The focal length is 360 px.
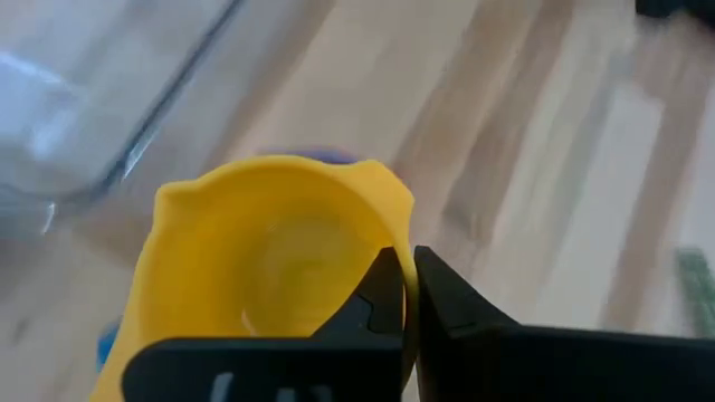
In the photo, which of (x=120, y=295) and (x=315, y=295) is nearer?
(x=315, y=295)

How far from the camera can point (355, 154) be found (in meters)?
0.237

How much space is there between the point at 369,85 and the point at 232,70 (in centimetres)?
9.0

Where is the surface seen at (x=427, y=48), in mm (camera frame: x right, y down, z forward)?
(48, -115, 267)

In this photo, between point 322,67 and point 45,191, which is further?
point 322,67

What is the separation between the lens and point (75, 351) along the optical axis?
0.604 feet

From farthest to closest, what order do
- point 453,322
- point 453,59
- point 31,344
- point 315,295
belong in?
point 453,59
point 31,344
point 315,295
point 453,322

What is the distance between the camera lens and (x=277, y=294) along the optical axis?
0.417 ft

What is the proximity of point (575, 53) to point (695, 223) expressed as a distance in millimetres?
163

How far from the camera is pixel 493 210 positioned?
0.810 ft

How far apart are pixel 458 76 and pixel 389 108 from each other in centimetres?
6.2

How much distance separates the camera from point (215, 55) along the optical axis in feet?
0.761

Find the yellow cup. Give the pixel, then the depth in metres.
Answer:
(263, 274), 0.127 metres

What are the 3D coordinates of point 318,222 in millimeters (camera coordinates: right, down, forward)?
(-15, 7, 125)

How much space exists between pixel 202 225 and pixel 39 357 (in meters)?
0.152

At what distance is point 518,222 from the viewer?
24.9cm

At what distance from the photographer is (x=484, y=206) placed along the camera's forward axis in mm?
247

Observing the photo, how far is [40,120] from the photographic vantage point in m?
0.203
